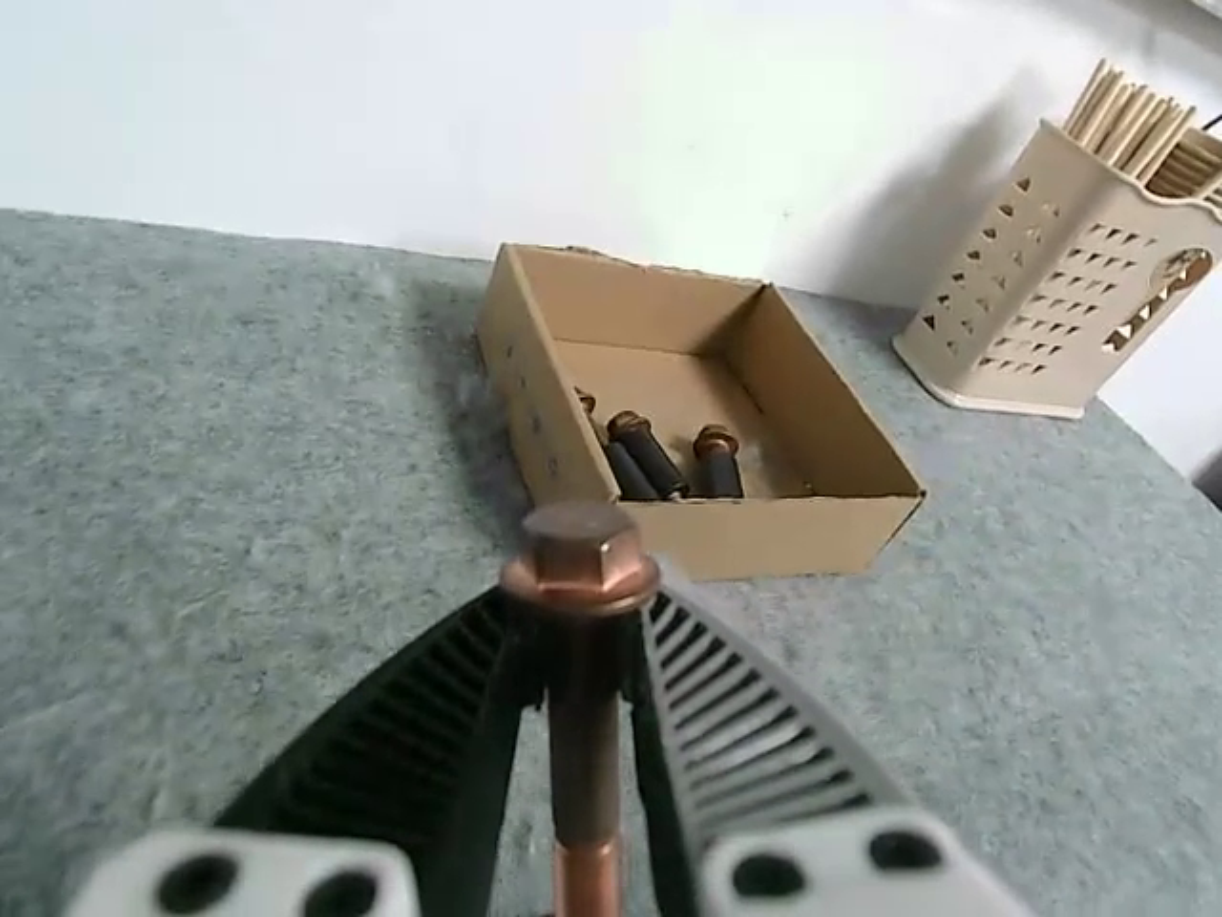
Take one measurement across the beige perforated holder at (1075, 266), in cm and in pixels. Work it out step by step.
Actual size ~ 15.2 cm
Edge pixels: (981, 408), (1134, 182)
Apparent size = sqrt((1134 - 981)**2 + (408 - 182)**2) = 273 px
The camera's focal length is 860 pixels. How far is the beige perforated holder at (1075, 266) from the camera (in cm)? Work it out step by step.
Depth = focal length * actual size / apparent size = 860 * 15.2 / 273 = 47.9 cm
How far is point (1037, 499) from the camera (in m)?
0.490
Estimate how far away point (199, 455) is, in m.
0.299
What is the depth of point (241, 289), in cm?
37.0
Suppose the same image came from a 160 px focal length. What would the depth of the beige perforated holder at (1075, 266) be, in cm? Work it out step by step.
Depth = focal length * actual size / apparent size = 160 * 15.2 / 273 = 8.9 cm
